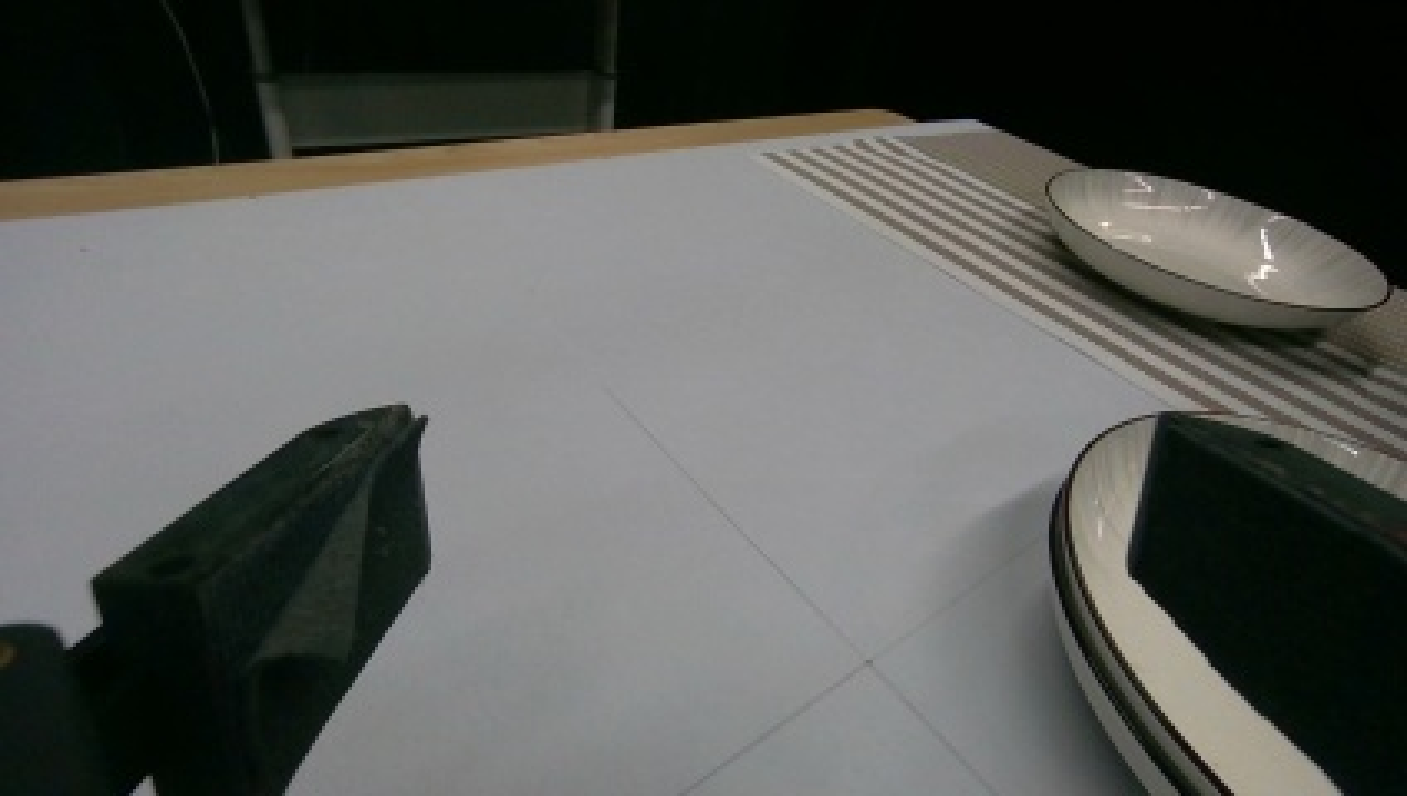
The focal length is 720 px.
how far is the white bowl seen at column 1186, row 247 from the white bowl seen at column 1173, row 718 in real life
around 38.2 centimetres

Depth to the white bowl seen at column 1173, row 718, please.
around 18.2 centimetres

